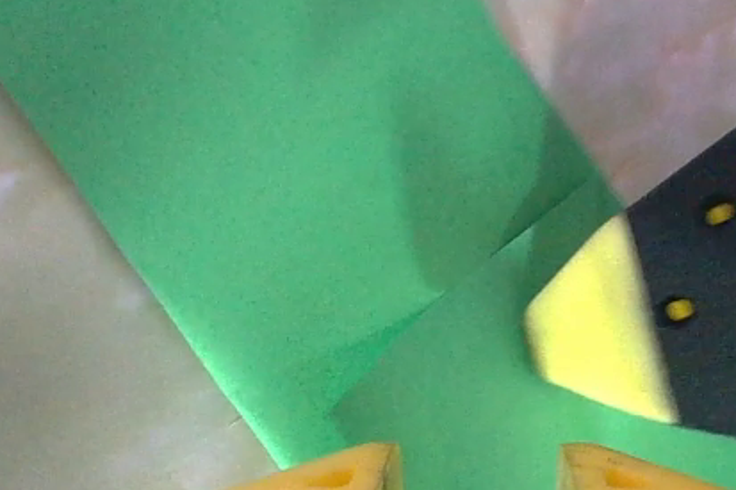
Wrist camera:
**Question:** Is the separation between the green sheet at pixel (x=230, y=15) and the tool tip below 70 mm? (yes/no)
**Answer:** no

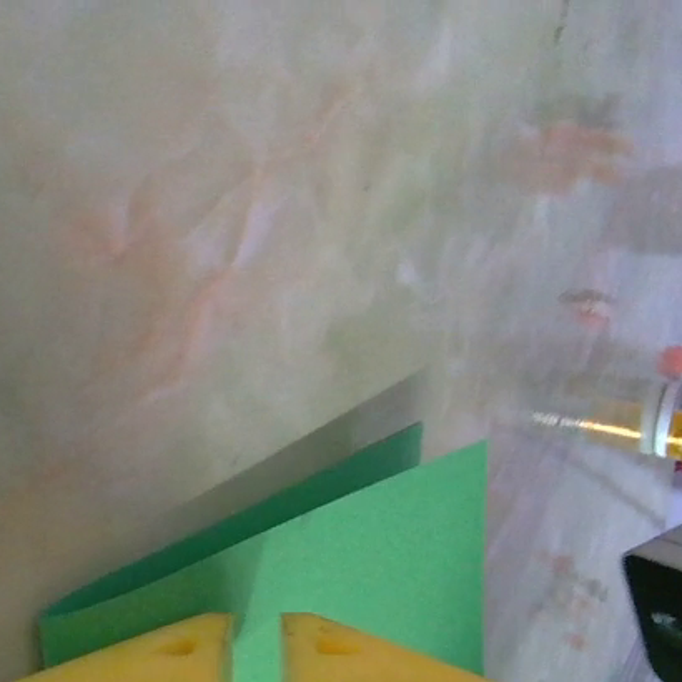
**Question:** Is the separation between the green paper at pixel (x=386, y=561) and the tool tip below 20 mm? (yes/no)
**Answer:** no

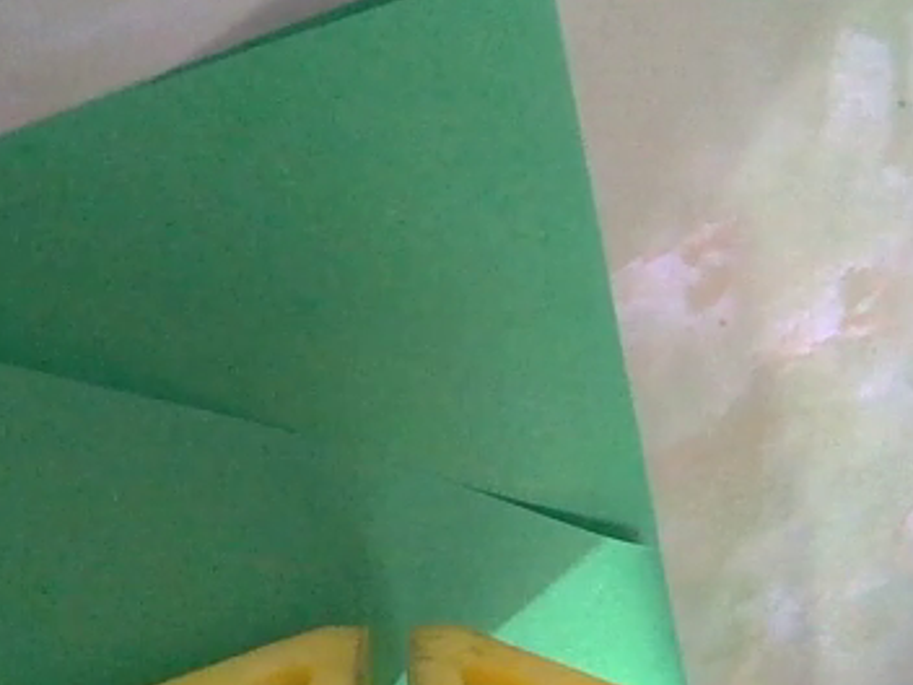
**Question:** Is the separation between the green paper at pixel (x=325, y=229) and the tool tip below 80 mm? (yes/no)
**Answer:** yes

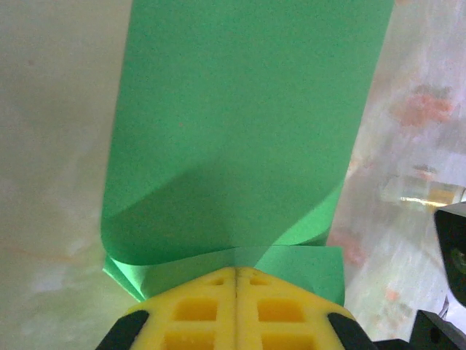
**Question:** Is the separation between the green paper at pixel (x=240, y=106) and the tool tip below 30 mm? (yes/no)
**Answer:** no

